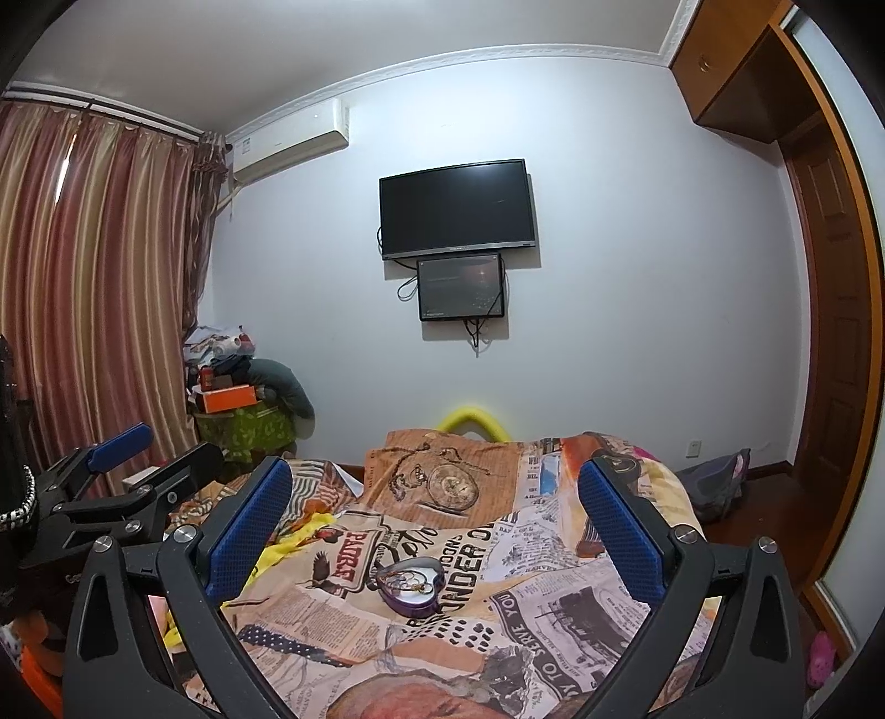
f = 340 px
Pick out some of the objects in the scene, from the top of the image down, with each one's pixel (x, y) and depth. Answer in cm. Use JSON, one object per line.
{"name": "white air conditioner", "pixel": [313, 131], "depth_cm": 153.1}
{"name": "black wall-mounted television", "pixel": [486, 205], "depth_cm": 144.1}
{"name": "small black monitor", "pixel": [462, 287], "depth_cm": 152.2}
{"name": "orange box", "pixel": [234, 397], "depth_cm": 149.5}
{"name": "yellow curved tube", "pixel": [493, 428], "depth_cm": 161.7}
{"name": "yellow cloth", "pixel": [271, 555], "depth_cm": 54.3}
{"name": "purple heart-shaped box", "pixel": [412, 587], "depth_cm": 41.3}

